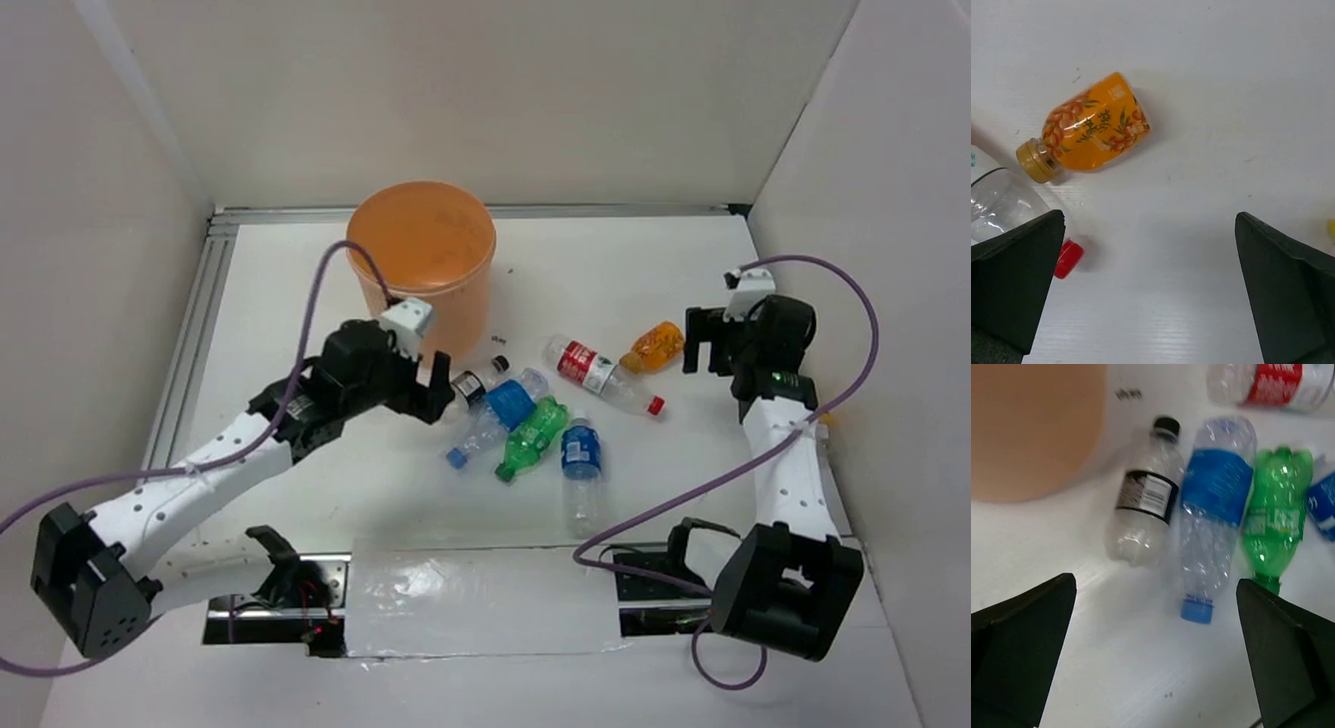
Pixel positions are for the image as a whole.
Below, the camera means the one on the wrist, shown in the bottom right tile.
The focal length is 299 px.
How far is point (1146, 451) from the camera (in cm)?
28.6
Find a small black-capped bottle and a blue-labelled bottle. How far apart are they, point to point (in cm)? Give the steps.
Small black-capped bottle: at (1145, 496), depth ≈ 26.7 cm
Blue-labelled bottle: at (1212, 508), depth ≈ 29.7 cm
Difference in the image plane ≈ 6.5 cm
Depth difference = 29.7 - 26.7 = 3.0 cm
Straight-line distance = sqrt(difference in the image plane^2 + depth difference^2) = sqrt(6.5^2 + 3.0^2) = 7.2 cm
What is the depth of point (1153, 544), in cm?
28.1
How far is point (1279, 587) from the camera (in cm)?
31.8
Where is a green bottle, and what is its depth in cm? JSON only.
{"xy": [1276, 512], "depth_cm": 30.0}
